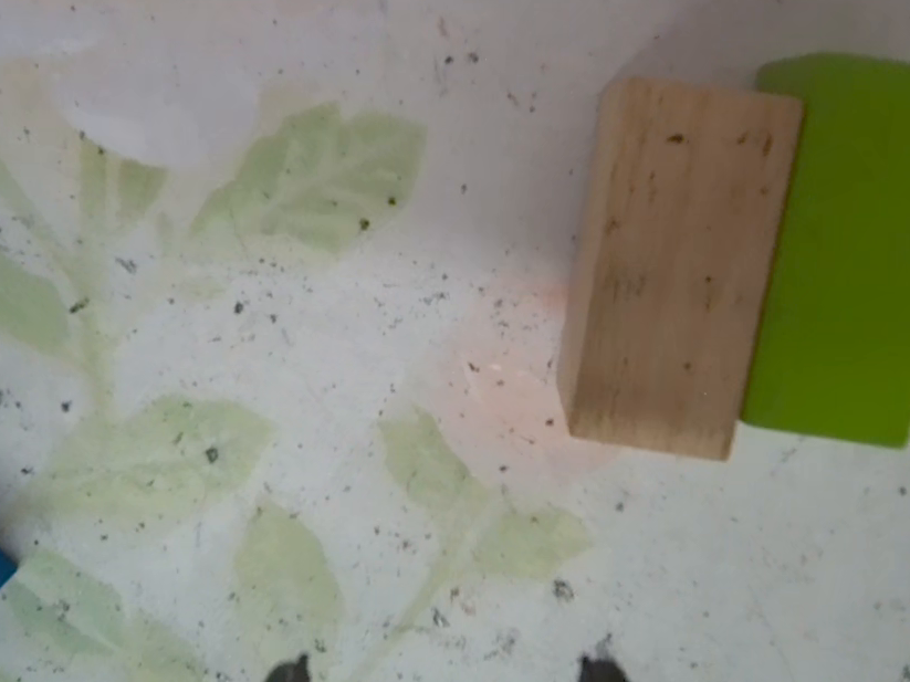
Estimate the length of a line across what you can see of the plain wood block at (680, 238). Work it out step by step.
True span ~ 5.8 cm
Edges: (647, 448), (704, 87)
Span in the image = sqrt((704 - 647)**2 + (448 - 87)**2) = 365 px
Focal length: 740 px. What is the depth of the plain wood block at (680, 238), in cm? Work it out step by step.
Depth = focal length * true span / span in the image = 740 * 5.8 / 365 = 11.8 cm
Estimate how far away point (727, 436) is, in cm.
13.0
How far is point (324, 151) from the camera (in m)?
0.156
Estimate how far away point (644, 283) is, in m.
0.125
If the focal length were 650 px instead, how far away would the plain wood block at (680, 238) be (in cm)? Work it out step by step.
Depth = focal length * true span / span in the image = 650 * 5.8 / 365 = 10.3 cm
